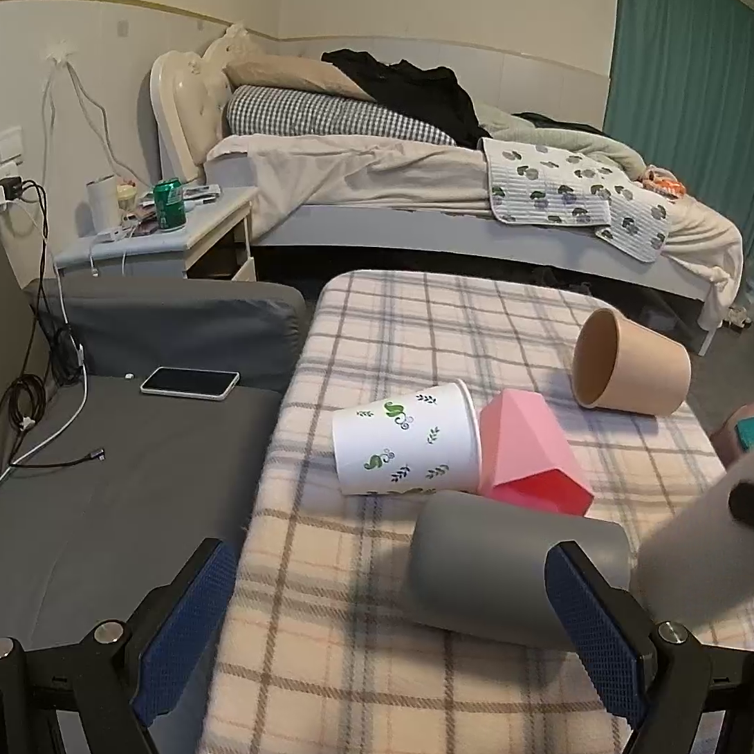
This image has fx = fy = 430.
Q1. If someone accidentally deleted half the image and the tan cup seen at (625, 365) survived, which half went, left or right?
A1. Left.

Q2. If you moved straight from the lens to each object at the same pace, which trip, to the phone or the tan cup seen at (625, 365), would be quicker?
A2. The tan cup.

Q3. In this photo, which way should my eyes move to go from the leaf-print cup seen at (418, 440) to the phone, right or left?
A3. Left.

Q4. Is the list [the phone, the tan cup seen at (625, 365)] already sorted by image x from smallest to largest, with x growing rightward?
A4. Yes.

